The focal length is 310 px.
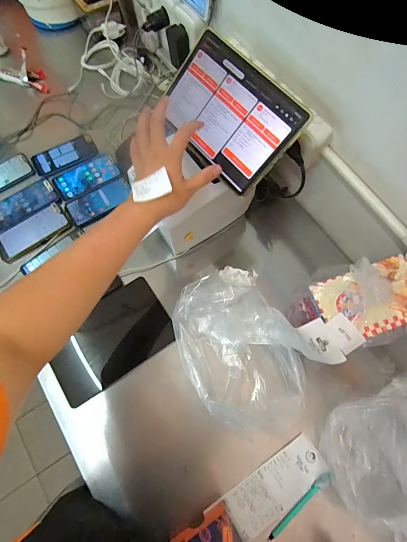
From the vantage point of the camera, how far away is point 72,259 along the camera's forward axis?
389 millimetres

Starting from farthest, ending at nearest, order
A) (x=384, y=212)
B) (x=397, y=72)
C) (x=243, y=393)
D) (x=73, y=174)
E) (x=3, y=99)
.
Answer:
(x=3, y=99) → (x=73, y=174) → (x=243, y=393) → (x=384, y=212) → (x=397, y=72)

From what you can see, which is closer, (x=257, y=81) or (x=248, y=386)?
(x=257, y=81)

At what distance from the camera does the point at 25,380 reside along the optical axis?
36.4 centimetres

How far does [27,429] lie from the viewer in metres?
1.31

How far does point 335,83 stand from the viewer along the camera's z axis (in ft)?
1.72

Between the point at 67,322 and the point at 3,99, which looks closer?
the point at 67,322

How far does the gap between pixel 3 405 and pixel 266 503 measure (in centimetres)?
48.9

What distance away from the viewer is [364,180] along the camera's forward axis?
553 millimetres

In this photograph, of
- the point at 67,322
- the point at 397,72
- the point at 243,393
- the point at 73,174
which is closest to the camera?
the point at 67,322

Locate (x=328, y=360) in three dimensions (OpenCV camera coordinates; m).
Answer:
(0.204, 0.146, 0.502)

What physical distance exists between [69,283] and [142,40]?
0.87 metres

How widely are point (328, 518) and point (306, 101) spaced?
0.75m

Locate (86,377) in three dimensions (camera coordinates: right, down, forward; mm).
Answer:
(-236, 215, 619)

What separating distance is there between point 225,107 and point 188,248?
300 millimetres

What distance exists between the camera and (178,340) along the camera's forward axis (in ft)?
2.02

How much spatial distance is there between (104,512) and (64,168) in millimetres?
741

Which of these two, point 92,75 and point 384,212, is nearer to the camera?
point 384,212

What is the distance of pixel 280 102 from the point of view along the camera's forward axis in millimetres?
487

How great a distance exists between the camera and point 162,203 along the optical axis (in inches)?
17.65

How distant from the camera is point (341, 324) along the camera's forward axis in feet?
1.61

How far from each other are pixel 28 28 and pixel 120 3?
0.32 metres

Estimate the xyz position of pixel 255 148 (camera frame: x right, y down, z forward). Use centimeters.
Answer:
(8.6, -20.4, 51.2)
